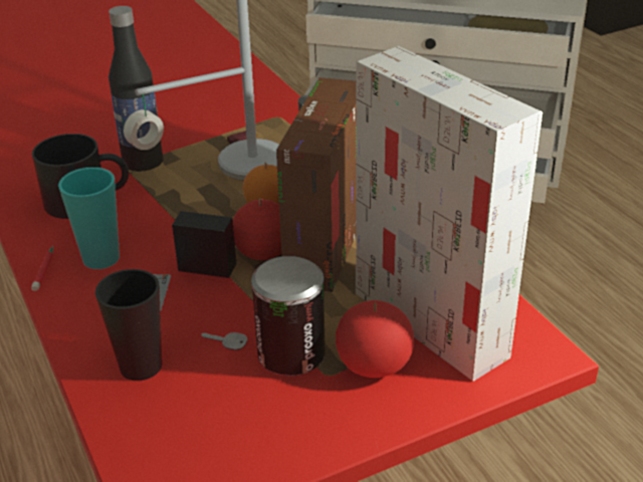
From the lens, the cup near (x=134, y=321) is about 96 centimeters away.
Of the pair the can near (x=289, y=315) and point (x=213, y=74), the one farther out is point (x=213, y=74).
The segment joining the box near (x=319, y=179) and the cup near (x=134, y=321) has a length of 25 centimeters.
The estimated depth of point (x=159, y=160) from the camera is 137 centimeters.
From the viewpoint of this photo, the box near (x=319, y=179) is 104 centimeters away.
